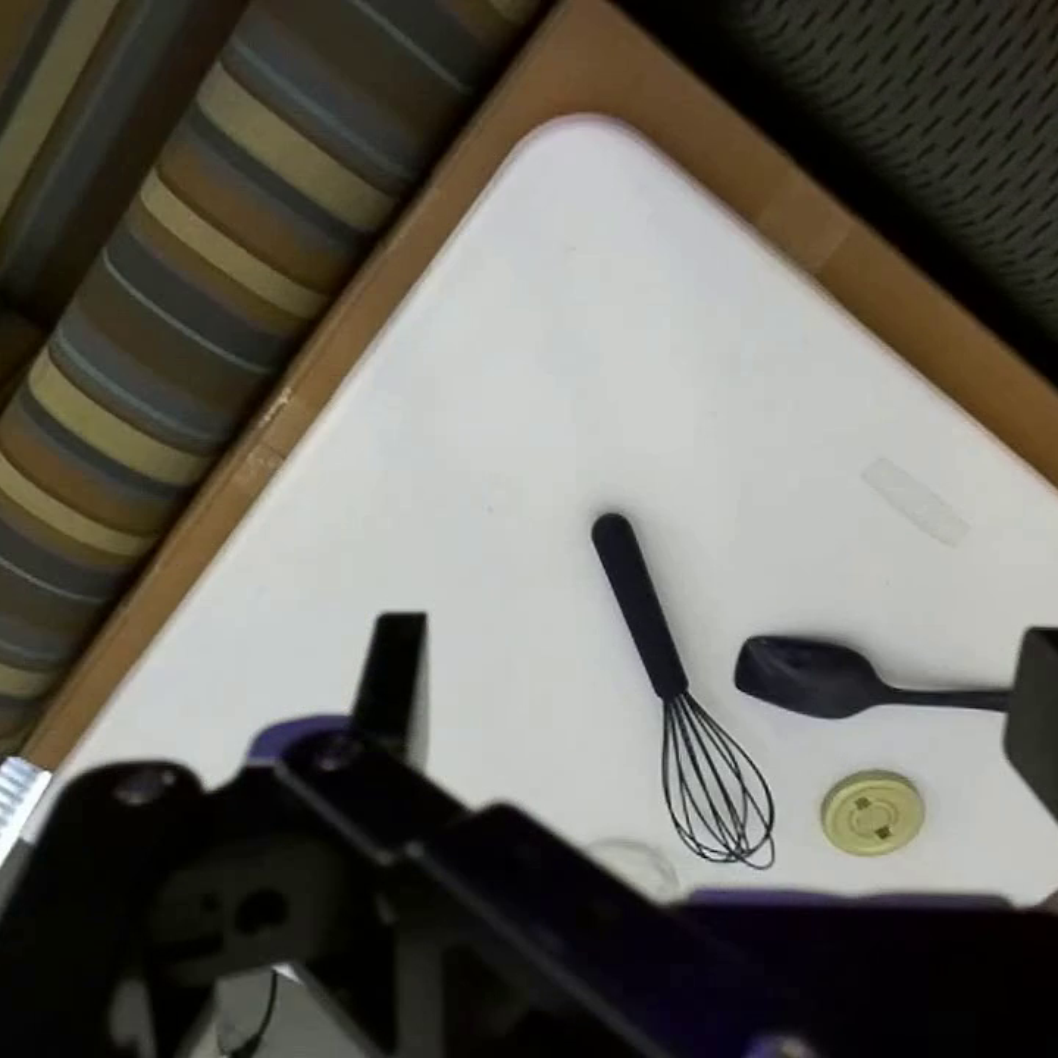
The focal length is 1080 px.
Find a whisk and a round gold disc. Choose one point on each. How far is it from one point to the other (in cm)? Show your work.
Whisk: at (675, 691), depth ~ 66.3 cm
Round gold disc: at (873, 813), depth ~ 71.6 cm
Gap in the image plane ~ 16.5 cm
Depth gap = 71.6 - 66.3 = 5.3 cm
Total distance = sqrt(gap in the image plane**2 + depth gap**2) = sqrt(16.5**2 + 5.3**2) = 17.3 cm
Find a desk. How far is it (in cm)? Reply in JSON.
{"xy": [498, 587], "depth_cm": 65.6}
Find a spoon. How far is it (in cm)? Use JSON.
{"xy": [823, 678], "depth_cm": 65.6}
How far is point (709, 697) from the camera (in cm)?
68.7
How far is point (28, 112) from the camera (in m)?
0.774
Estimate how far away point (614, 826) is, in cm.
73.3
